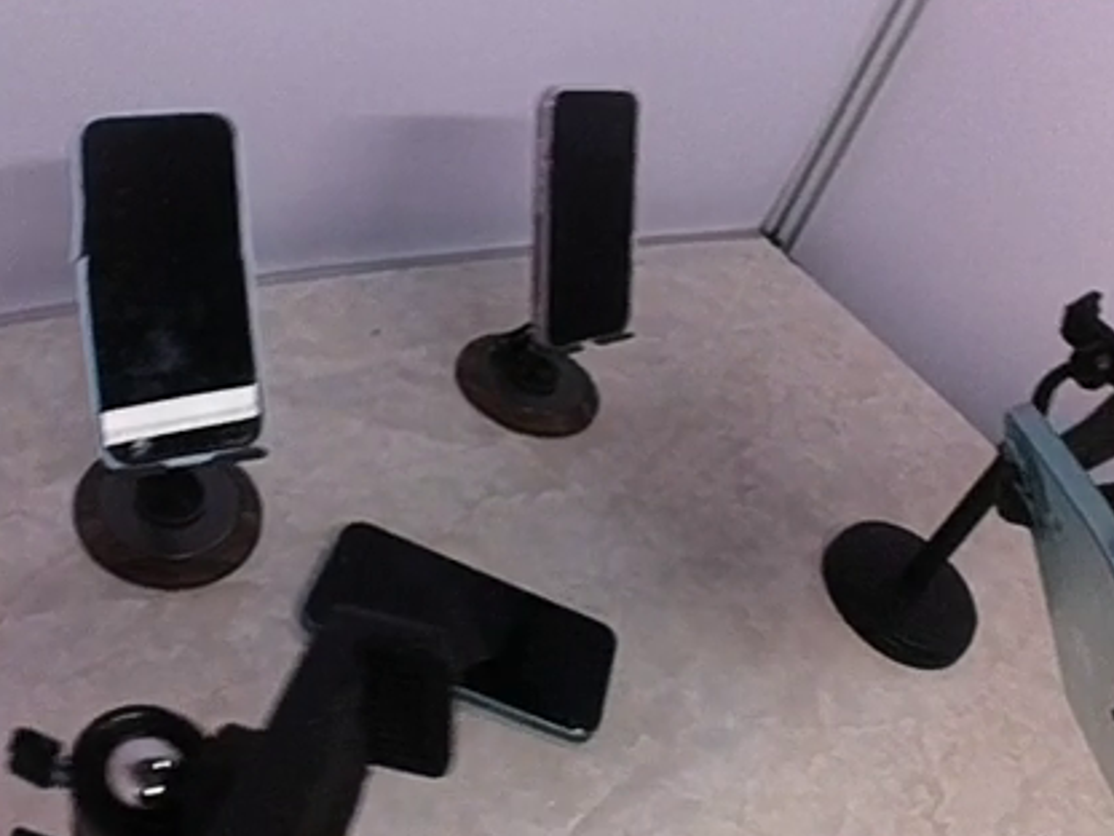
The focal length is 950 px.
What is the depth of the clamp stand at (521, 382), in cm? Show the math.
True span ≈ 9.2 cm
Endpoints: (469, 345), (585, 427)
Span in pixels = √((585 − 469)² + (427 − 345)²) = 142 px
Distance from the camera = focal length × true span ÷ span in pixels = 950 × 9.2 ÷ 142 = 61.5 cm
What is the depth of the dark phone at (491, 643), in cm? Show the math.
True span ≈ 14.5 cm
Endpoints: (323, 571), (606, 692)
Span in pixels = √((606 − 323)² + (692 − 571)²) = 308 px
Distance from the camera = focal length × true span ÷ span in pixels = 950 × 14.5 ÷ 308 = 44.7 cm
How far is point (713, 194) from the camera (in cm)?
88.1
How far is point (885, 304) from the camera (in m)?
0.937
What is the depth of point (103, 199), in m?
0.337
